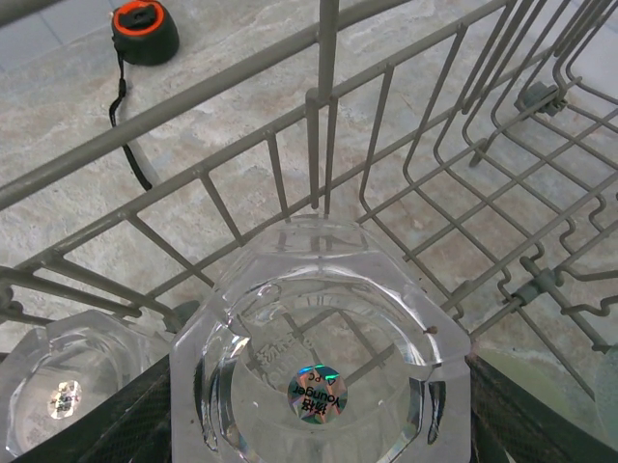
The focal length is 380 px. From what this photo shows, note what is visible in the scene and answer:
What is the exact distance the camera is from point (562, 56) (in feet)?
0.891

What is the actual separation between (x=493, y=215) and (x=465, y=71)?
0.151 meters

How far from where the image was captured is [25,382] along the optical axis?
0.445 ft

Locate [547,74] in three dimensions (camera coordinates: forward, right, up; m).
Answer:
(0.357, 0.225, 0.150)

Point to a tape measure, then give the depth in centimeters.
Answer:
(145,29), 33.2 centimeters

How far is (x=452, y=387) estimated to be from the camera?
0.081 metres

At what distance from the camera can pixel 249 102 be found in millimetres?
345

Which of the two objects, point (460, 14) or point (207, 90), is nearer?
point (207, 90)

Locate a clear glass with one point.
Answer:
(319, 366)

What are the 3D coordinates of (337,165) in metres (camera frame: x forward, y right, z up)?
(0.321, 0.021, 0.057)

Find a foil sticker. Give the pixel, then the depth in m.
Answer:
(315, 394), 0.088 m

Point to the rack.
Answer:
(327, 106)

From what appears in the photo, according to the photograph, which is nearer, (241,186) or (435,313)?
(435,313)

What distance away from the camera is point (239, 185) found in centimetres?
31.4

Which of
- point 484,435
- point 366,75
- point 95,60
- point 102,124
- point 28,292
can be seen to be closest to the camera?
point 484,435

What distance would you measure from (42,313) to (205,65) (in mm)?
256

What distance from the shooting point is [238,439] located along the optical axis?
8.0 cm

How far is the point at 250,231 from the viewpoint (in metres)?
0.292

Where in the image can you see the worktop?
(223,58)

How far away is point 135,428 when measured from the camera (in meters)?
0.066

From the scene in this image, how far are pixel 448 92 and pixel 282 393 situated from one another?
339 mm

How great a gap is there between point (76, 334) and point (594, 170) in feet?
1.249
